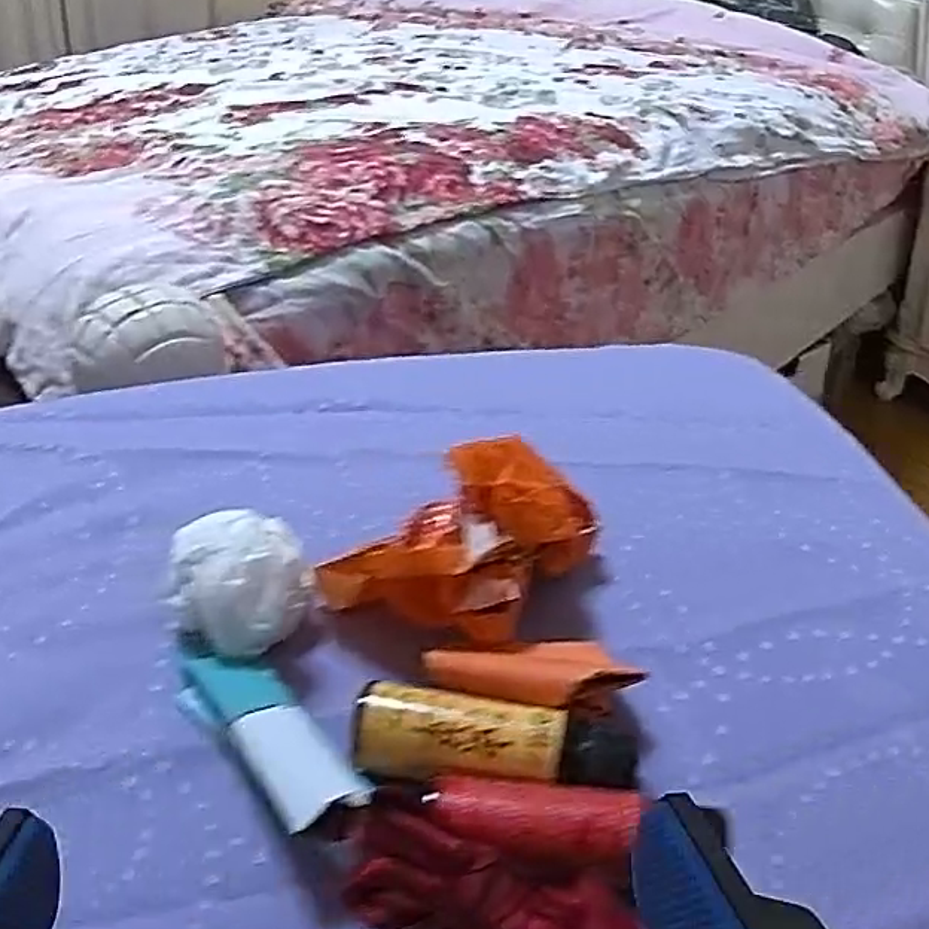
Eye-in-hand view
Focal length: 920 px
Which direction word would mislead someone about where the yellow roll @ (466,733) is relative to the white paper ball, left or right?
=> left
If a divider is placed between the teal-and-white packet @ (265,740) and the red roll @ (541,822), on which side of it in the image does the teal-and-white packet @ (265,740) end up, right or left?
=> left
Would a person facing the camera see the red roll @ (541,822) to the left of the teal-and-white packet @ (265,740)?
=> yes
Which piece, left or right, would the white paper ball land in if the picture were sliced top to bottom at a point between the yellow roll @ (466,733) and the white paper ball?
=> left
